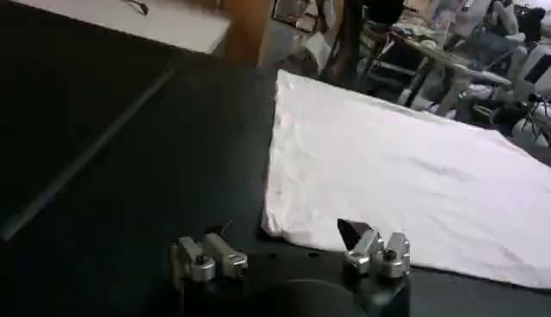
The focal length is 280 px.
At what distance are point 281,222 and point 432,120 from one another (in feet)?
1.67

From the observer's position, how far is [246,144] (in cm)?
40.2

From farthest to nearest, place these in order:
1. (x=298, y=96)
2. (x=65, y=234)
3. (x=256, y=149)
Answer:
1. (x=298, y=96)
2. (x=256, y=149)
3. (x=65, y=234)

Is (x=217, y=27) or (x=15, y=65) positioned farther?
(x=217, y=27)

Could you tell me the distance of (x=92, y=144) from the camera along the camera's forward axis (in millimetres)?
327

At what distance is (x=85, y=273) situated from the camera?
0.21m

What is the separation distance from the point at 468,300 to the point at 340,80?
5.322 ft

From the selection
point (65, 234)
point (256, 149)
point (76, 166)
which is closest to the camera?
point (65, 234)

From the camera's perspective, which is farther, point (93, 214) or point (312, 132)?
point (312, 132)

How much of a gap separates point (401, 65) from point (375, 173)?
4.17 m

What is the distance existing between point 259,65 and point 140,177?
91.4cm

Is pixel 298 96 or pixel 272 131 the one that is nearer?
pixel 272 131

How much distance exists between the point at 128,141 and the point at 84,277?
0.600ft

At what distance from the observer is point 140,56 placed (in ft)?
1.88

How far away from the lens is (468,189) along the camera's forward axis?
419 mm

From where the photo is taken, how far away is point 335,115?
539mm

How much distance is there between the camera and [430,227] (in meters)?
0.33

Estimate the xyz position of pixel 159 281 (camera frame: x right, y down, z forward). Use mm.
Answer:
(-87, 93, 216)

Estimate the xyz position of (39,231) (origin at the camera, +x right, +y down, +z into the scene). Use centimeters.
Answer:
(-18.8, 5.8, 22.6)

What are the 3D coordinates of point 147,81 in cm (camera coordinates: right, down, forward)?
(-22.0, -13.5, 49.5)

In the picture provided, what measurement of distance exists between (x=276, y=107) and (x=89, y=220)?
0.35 metres

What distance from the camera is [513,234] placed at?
354mm

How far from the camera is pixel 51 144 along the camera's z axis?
0.31m
